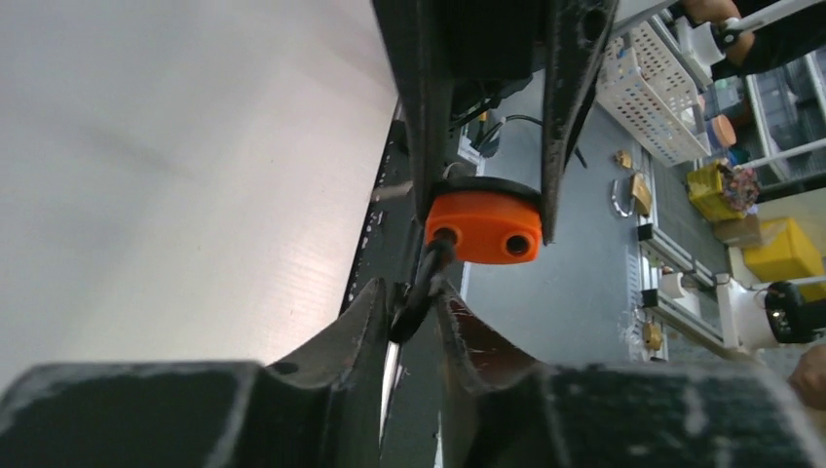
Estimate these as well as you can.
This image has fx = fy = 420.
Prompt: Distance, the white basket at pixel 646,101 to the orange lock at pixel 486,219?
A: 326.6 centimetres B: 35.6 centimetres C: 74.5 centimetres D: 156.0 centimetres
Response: C

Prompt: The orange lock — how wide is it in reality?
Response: 2.8 centimetres

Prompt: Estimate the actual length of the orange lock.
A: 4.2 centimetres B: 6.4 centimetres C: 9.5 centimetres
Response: A

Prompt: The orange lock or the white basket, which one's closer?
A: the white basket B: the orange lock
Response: B

